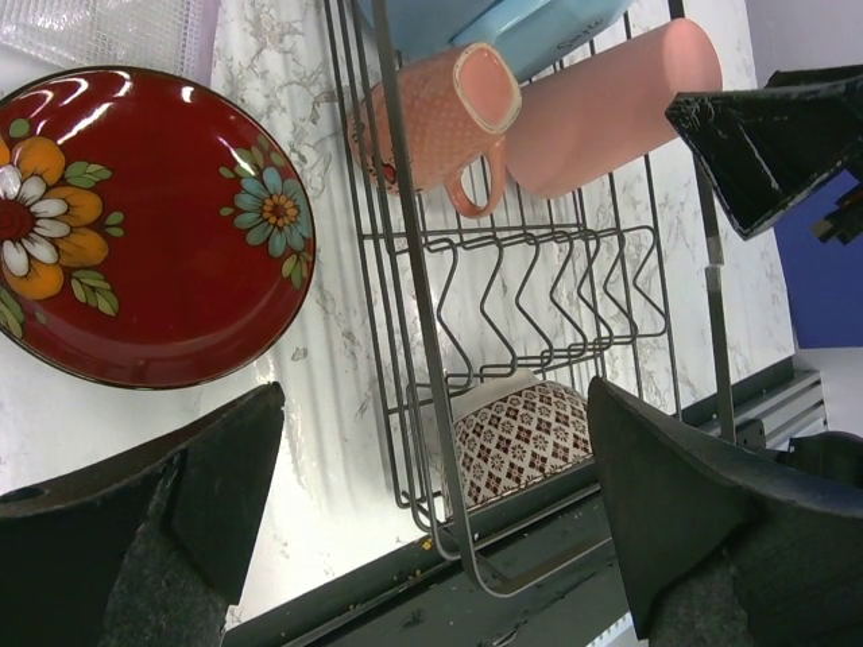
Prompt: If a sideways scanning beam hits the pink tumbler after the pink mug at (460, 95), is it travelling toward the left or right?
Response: right

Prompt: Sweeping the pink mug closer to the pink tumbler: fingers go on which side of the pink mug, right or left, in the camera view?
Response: left

